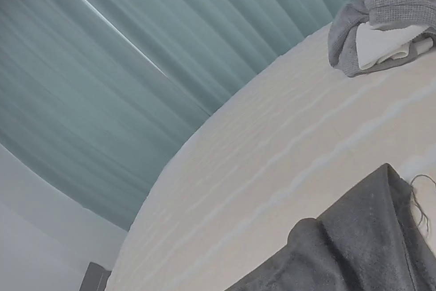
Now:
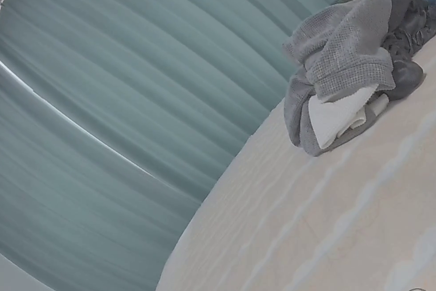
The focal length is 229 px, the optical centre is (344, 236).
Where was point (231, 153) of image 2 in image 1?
[256, 70]
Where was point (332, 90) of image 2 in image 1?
[385, 19]
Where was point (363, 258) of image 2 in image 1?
[380, 152]
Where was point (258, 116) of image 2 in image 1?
[291, 41]
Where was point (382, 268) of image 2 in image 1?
[396, 160]
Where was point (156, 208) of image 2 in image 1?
[167, 112]
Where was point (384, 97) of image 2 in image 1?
[430, 40]
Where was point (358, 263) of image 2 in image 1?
[375, 155]
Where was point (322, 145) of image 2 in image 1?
[362, 66]
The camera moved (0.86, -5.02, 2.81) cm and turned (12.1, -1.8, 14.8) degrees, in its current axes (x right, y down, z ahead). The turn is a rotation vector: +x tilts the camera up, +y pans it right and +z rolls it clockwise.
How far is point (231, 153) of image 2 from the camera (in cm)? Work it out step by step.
Same point in image 1: (256, 70)
Lens distortion: too large to triangulate
Estimated depth ≈ 134.5 cm
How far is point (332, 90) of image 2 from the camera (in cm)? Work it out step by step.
Same point in image 1: (385, 19)
Lens distortion: too large to triangulate
Estimated depth ≈ 21.8 cm
